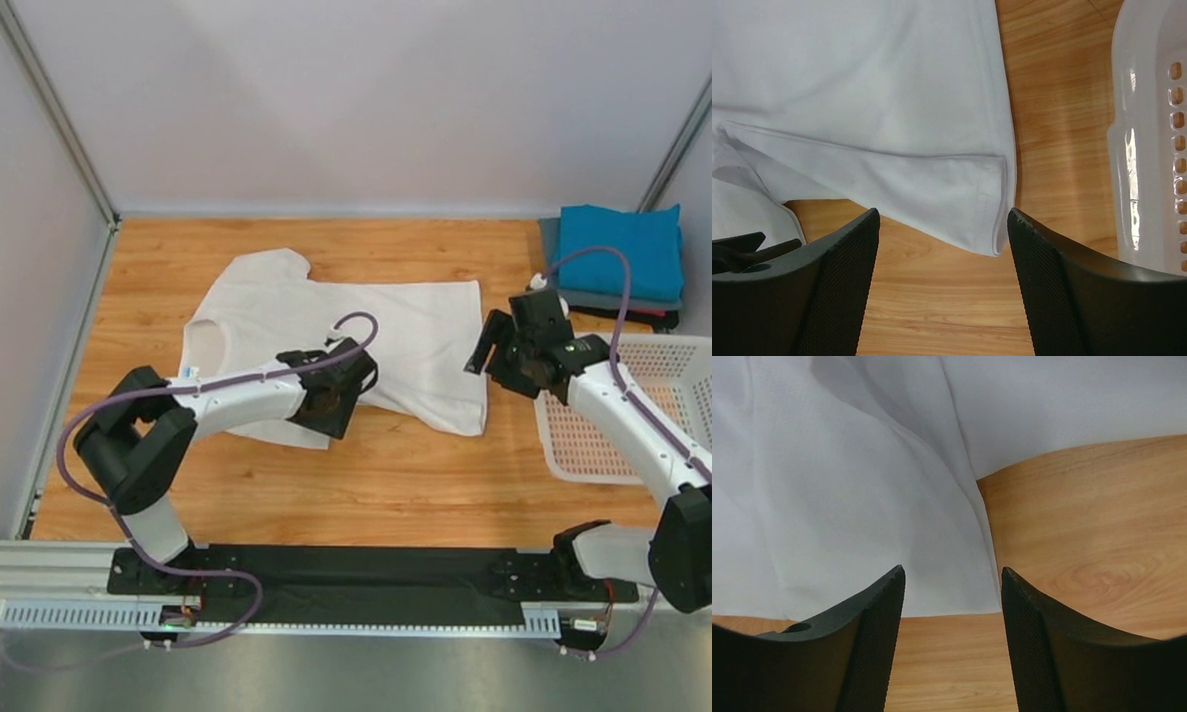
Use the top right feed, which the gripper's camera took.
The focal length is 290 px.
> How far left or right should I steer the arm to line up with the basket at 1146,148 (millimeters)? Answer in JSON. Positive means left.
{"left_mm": -144}
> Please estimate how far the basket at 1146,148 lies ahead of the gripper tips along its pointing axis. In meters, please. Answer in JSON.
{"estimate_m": 0.066}
